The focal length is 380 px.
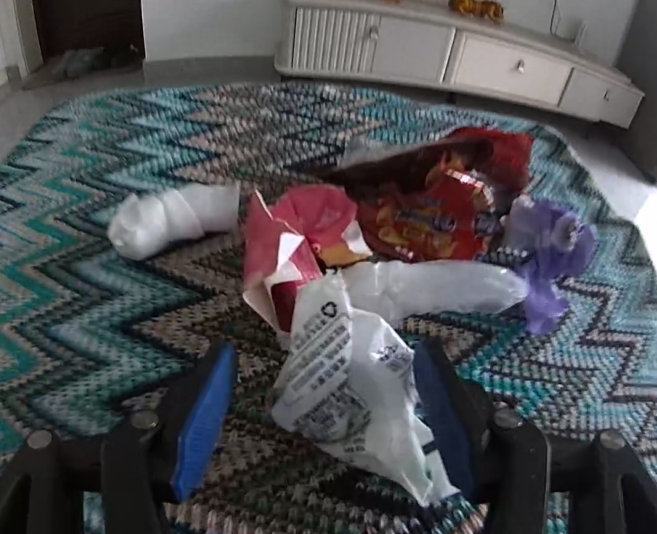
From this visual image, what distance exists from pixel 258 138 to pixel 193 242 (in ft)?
0.387

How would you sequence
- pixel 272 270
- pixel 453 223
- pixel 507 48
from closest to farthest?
pixel 272 270 → pixel 453 223 → pixel 507 48

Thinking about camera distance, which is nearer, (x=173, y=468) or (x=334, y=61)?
(x=173, y=468)

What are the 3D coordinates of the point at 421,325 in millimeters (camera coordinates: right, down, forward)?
(48, 30, 189)

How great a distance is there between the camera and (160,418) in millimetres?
78

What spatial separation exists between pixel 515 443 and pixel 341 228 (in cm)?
14.2

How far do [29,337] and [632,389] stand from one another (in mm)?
347

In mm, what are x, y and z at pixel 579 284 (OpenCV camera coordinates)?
(173, 15, 219)

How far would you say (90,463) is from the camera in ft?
0.201

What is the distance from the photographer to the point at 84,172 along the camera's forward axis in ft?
0.788

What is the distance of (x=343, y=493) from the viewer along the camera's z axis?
13.3 cm

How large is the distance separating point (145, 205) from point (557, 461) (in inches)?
8.17

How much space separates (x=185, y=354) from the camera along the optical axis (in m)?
0.165

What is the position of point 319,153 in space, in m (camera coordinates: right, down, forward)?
(-0.006, -0.085, 0.277)

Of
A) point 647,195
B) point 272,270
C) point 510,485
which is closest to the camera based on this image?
point 510,485

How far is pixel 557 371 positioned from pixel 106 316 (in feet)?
0.795

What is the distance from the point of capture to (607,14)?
1.233 metres

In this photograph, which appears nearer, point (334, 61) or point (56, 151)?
point (56, 151)

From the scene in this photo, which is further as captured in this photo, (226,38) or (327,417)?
(226,38)

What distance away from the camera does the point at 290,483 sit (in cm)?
13.4

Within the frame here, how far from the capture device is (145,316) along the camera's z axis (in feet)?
0.573

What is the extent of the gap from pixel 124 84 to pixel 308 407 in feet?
5.730

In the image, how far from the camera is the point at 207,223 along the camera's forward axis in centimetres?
20.5
